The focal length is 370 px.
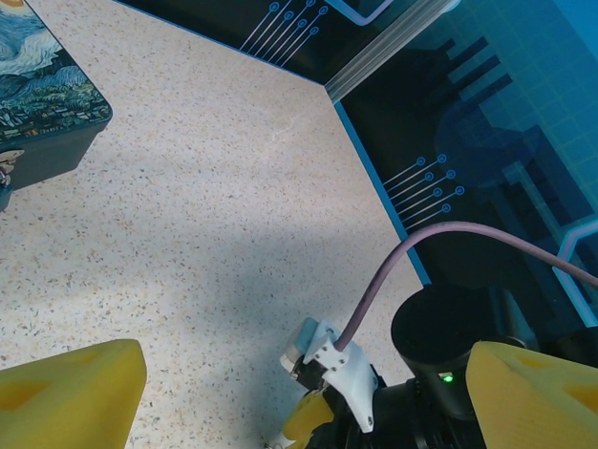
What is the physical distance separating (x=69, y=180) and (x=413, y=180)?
64.1 centimetres

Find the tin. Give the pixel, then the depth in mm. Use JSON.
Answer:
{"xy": [42, 118], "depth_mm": 244}

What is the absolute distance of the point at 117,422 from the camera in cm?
8.2

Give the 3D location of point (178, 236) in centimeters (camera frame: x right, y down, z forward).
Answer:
(-12.0, 1.2, 37.0)

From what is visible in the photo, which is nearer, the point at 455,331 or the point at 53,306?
the point at 455,331

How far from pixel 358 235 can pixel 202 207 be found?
11.86 inches

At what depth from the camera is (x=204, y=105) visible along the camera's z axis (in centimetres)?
49.6

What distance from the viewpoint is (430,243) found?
2.508ft

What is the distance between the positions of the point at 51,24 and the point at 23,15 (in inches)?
5.26

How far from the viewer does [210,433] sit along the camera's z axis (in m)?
0.302

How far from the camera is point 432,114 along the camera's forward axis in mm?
750

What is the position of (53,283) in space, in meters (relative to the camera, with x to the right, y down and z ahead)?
(-0.181, 0.043, 0.273)

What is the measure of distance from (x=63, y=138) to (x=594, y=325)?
0.769m

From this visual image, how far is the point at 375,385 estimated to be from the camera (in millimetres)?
292

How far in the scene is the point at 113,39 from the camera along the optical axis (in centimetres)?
43.3

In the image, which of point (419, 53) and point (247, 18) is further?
point (419, 53)

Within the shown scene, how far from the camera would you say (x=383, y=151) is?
82.2 cm

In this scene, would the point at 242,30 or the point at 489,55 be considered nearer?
the point at 242,30
